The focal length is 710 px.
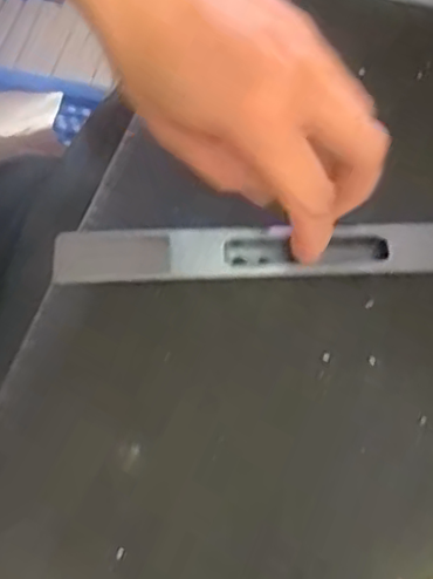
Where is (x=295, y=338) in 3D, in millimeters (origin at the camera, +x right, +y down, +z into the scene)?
(36, 20, 336)

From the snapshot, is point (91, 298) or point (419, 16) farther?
point (419, 16)

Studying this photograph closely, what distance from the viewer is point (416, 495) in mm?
319

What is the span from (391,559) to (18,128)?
0.49 m

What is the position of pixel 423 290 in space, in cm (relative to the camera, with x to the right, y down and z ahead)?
(9.8, -0.2, 34.5)

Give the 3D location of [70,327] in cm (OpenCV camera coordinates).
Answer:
(-6.6, 1.5, 32.9)

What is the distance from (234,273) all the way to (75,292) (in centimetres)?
7.3

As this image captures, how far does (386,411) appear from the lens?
33.0 centimetres

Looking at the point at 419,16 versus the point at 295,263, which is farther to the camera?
the point at 419,16

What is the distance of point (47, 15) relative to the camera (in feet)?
2.88

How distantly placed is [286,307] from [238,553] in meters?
0.10

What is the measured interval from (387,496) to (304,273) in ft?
0.32

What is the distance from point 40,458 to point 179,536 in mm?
64

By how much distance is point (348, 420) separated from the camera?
0.33 metres

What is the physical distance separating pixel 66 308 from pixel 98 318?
0.61 inches

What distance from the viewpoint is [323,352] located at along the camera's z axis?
33.5 cm

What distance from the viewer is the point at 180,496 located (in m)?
0.32

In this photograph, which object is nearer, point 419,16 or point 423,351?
point 423,351

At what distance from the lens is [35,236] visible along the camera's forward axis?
52.2 centimetres

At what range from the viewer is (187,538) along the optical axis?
1.016 feet

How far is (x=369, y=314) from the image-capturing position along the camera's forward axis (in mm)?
341
